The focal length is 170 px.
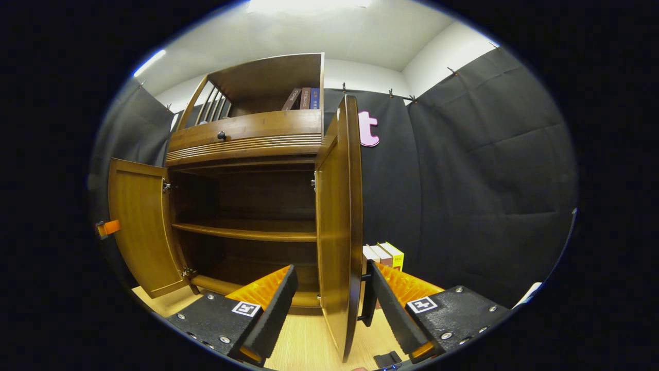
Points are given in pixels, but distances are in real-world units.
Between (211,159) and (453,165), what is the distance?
112.0 centimetres

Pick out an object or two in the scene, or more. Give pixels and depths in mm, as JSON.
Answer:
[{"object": "slatted side rail", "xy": [213, 108], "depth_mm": 650}]

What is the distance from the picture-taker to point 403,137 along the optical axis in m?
1.021

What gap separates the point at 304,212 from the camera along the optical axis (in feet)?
2.573

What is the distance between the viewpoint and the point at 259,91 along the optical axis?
29.08 inches

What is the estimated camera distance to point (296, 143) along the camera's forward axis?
0.405 metres

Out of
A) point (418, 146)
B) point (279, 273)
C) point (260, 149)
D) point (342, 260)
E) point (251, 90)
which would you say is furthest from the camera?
point (418, 146)

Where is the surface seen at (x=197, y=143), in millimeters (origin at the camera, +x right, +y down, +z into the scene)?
(-439, -170, 387)

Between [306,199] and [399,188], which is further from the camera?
[399,188]

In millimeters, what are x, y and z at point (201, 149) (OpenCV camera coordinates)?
(-410, -144, 387)

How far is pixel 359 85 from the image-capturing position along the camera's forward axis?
1591mm

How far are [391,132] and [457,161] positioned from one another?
0.498m

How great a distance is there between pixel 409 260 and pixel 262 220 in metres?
0.942

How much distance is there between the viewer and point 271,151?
0.400 m

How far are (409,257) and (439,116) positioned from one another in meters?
1.089

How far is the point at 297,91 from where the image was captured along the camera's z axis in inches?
25.69

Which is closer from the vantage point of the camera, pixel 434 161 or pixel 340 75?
pixel 434 161

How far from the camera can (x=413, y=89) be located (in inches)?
61.24
